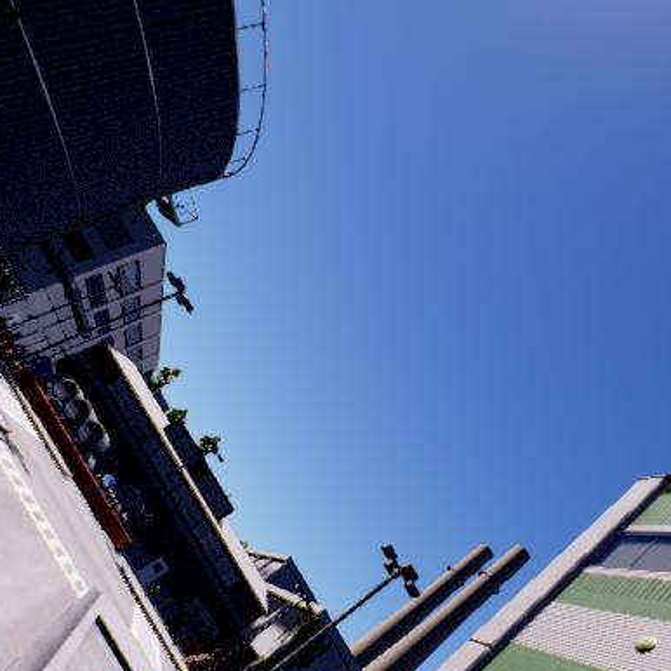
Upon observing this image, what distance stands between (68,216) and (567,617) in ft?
68.7

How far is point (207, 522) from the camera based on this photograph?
5176cm

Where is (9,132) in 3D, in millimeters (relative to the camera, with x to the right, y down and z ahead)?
(-9232, -5634, 17159)

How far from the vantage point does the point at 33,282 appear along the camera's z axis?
45056 mm

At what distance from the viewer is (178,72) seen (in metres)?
18.9

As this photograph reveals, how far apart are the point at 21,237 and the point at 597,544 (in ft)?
71.4

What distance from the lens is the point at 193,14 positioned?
714 inches

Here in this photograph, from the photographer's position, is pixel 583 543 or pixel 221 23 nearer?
pixel 583 543

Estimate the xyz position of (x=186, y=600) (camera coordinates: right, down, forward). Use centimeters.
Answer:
(-1331, 2419, 4901)

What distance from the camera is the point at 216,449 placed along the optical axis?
4402 centimetres

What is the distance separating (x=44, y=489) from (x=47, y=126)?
51.2 ft

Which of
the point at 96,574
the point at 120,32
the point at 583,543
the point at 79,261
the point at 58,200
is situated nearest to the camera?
the point at 583,543

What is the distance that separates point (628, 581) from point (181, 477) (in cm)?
4648

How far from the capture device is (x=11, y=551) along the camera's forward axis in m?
13.1

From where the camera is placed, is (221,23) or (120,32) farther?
(221,23)

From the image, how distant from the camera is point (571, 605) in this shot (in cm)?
1217

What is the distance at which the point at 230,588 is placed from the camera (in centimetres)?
5037

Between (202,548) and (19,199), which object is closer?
(19,199)

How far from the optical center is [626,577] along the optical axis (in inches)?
471

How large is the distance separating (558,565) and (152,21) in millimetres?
19198

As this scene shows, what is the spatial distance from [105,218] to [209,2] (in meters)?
10.1

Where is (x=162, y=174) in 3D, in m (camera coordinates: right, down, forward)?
(-6.47, -5.92, 22.27)

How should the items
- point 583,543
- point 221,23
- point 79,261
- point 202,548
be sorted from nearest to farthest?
point 583,543 → point 221,23 → point 79,261 → point 202,548
